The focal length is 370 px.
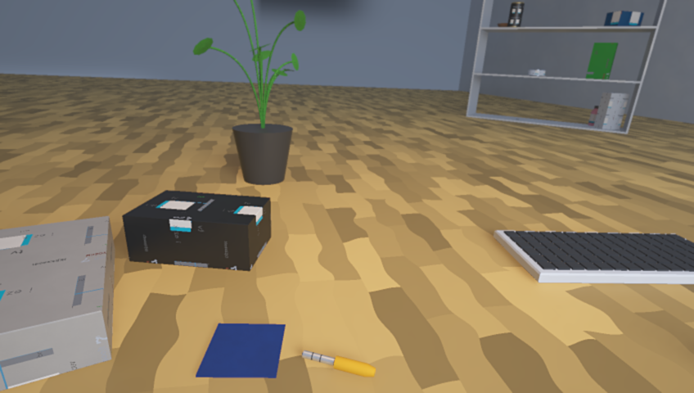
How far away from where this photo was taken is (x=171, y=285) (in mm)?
422

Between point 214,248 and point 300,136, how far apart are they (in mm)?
921

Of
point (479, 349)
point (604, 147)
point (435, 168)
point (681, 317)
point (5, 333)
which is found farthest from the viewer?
point (604, 147)

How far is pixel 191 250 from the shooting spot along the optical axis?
45.4cm

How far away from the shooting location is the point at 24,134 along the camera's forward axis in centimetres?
113.6

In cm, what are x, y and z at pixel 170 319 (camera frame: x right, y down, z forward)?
(-17.3, 12.1, 36.6)

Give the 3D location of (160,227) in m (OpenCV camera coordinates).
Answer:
(-0.223, 0.037, 0.446)

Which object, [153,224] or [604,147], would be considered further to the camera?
[604,147]

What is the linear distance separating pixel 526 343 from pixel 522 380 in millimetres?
52

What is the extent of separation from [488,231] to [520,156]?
2.214 ft

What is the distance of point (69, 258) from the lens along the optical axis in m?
0.372

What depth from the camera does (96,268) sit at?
0.357 metres

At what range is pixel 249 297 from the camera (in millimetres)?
407

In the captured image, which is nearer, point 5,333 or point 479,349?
point 5,333

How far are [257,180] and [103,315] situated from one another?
19.25 inches

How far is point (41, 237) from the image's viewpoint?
1.350ft

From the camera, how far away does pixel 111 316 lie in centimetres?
35.6

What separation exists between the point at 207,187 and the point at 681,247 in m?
0.803

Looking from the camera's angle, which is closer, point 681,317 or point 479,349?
point 479,349

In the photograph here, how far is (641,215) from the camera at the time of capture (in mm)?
714

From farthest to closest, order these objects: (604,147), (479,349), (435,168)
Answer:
(604,147), (435,168), (479,349)

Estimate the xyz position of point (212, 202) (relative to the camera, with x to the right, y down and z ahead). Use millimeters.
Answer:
(-180, 8, 498)

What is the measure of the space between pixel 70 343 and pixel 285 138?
0.530 m
